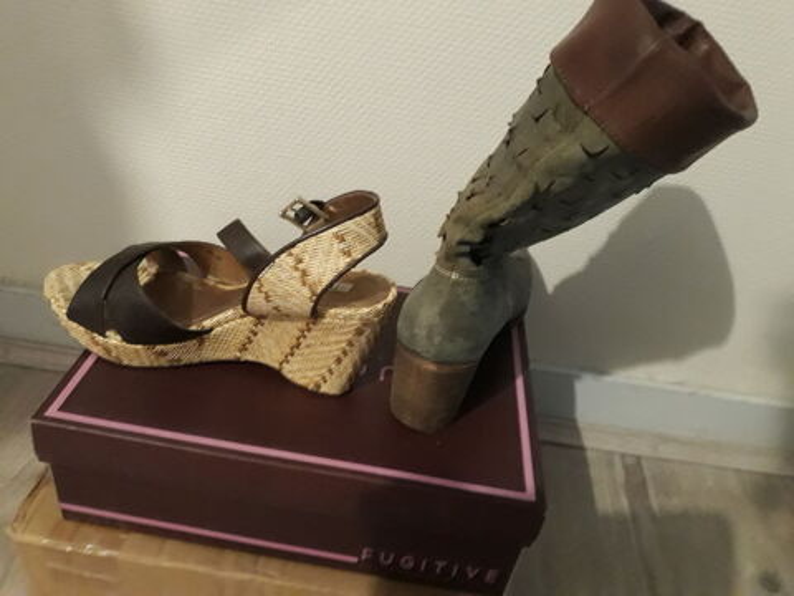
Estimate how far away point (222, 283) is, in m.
0.373
